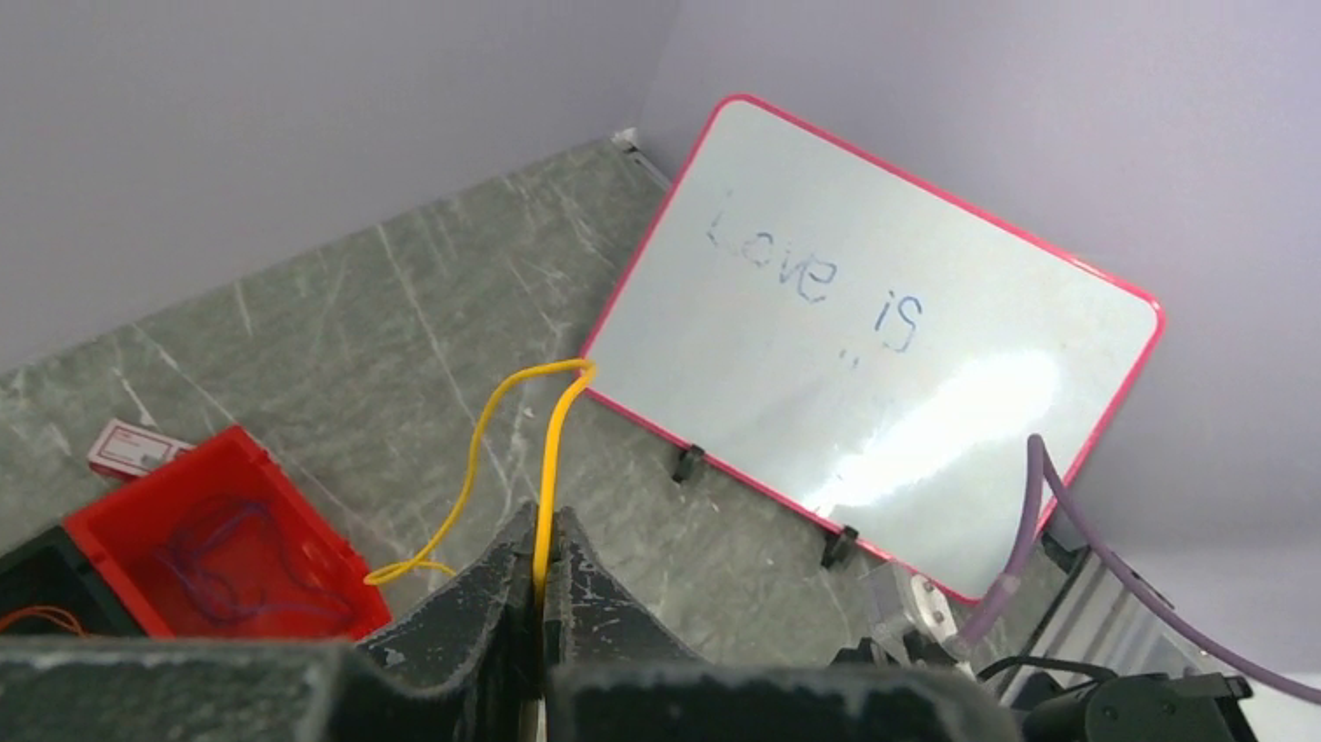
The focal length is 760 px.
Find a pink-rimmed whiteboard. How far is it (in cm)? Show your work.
Pixel: (846, 336)
Edges: (650, 228), (1080, 461)
Size in pixels = sqrt((1080 - 650)**2 + (461 - 228)**2) = 489 px
Actual size ~ 41.5 cm
Distance from the camera = focal length * actual size / size in pixels = 760 * 41.5 / 489 = 64.5 cm
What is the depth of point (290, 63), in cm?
55.2
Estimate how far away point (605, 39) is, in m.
0.779
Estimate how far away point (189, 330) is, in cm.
63.4
